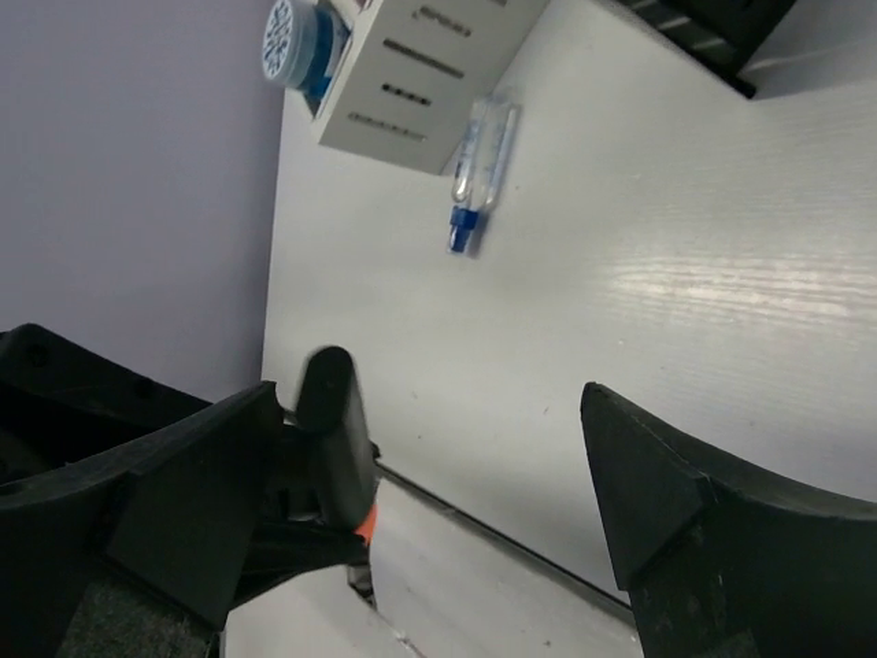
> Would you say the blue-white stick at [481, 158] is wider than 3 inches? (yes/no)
no
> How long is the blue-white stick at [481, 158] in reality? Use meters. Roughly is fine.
0.13 meters
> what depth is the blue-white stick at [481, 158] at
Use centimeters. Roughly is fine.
44 centimeters
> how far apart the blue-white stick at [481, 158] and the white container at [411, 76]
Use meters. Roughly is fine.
0.08 meters
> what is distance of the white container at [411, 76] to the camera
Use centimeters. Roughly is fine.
42 centimeters
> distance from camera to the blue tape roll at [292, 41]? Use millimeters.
386 millimeters
